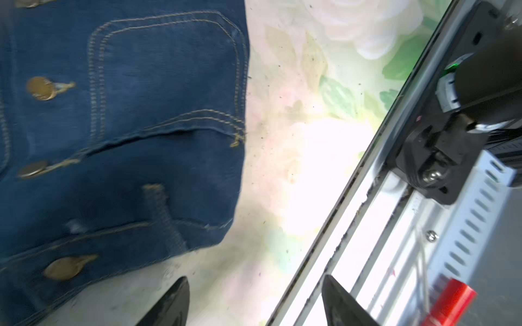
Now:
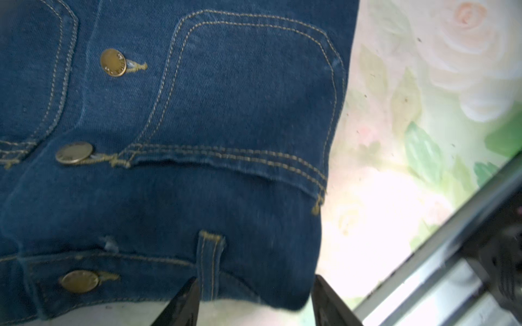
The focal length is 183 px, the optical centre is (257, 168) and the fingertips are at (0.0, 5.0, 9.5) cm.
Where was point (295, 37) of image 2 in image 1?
[196, 25]
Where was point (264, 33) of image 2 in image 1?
[170, 30]
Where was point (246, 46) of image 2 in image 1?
[157, 43]
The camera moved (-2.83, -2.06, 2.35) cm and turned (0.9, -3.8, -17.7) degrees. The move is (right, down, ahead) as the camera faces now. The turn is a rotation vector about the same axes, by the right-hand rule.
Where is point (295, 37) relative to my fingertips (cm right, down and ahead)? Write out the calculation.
Same point in image 1: (196, 25)
Lens distortion: small
With the camera's turn undone = (196, 25) rotated by (-0.9, 3.8, 17.7) degrees = (254, 22)
Shift in x = 254 − 295 = -41 px
Pixels from centre = 254 − 257 = -3 px
Depth = (focal length × move right − pixels from centre × move ahead) / shift = (183 × (-2.83) − (-3) × 2.35) / (-41) = (-517.89 − (-7.05)) / (-41) = -510.84 / (-41) = 12.5 cm
Right of the camera ≈ 2.6 cm
Down from the camera ≈ -8.5 cm
From the fingertips = (right, down, depth) − fingertips = (2.6, -8.5, 12.5) − (0.0, 5.0, 9.5) = (2.6, -13.5, 3.0) cm
Would closing now pinch that exact spot? no
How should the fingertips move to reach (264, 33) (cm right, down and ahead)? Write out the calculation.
Same point in image 1: (170, 30)
Lens distortion: small
With the camera's turn undone = (170, 30) rotated by (-0.9, 3.8, 17.7) degrees = (229, 20)
Shift in x = 229 − 264 = -35 px
Pixels from centre = 229 − 257 = -28 px
Depth = (focal length × move right − pixels from centre × move ahead) / shift = (183 × (-2.83) − (-28) × 2.35) / (-35) = (-517.89 − (-65.8)) / (-35) = -452.09 / (-35) = 12.9 cm
Right of the camera ≈ 0.5 cm
Down from the camera ≈ -9.0 cm
From the fingertips = (right, down, depth) − fingertips = (0.5, -9.0, 12.9) − (0.0, 5.0, 9.5) = (0.5, -14.0, 3.4) cm
Would closing now pinch that exact spot? no
